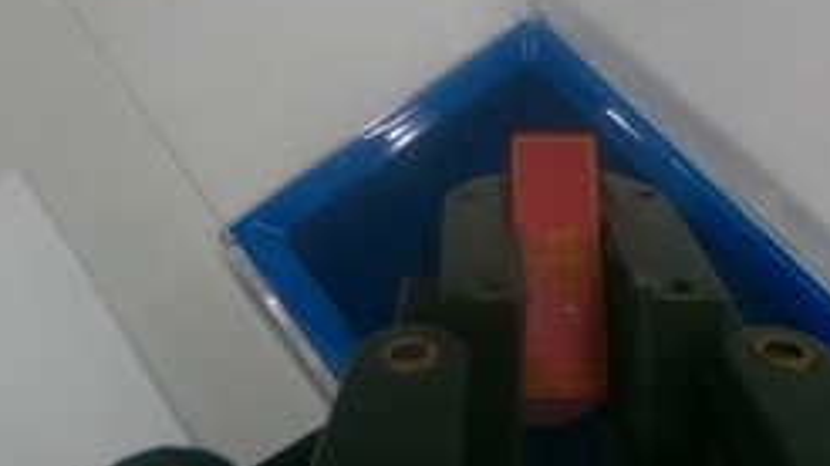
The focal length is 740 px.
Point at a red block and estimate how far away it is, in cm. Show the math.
Position in the image: (551, 157)
Opposite edges: (552, 135), (566, 421)
Size in the image = sqrt((566 - 552)^2 + (421 - 135)^2) = 286 px
Physical size: about 3.8 cm
Distance from the camera = focal length * physical size / size in the image = 740 * 3.8 / 286 = 9.8 cm
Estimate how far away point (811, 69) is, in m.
0.180
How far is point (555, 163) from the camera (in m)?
0.098
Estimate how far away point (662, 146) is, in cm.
15.2
